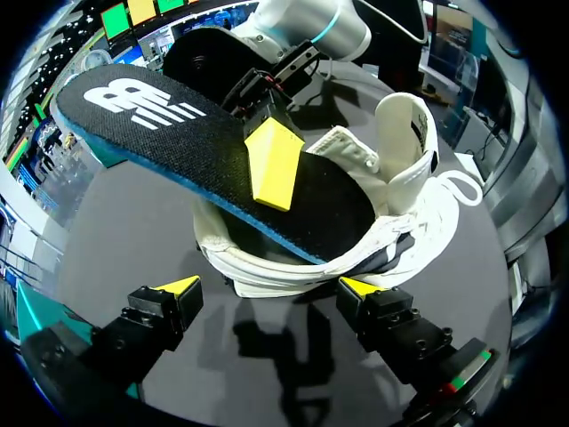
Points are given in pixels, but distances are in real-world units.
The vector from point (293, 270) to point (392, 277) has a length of 5 inches.
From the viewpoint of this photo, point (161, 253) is 9 inches away.
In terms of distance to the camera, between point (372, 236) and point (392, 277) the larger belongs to point (392, 277).
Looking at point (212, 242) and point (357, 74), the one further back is point (357, 74).
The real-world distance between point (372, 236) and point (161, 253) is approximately 10 inches.
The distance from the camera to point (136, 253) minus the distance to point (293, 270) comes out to 4 inches.
